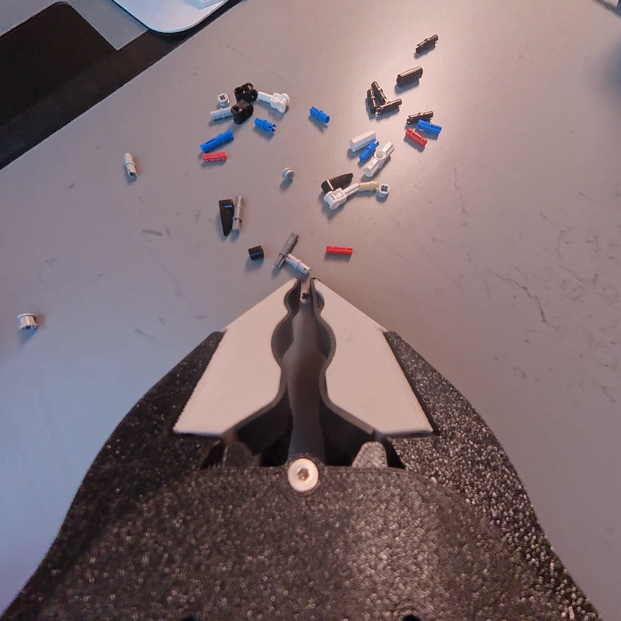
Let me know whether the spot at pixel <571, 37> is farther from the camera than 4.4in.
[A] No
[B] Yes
B

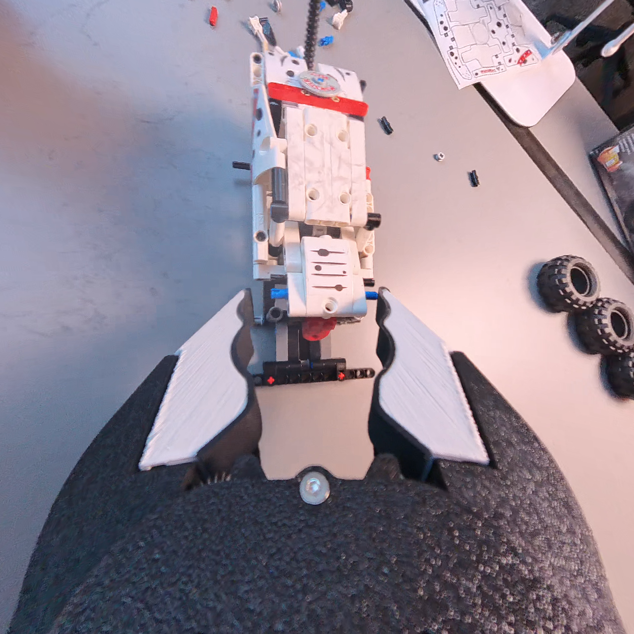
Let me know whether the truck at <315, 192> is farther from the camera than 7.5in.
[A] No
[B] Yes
A

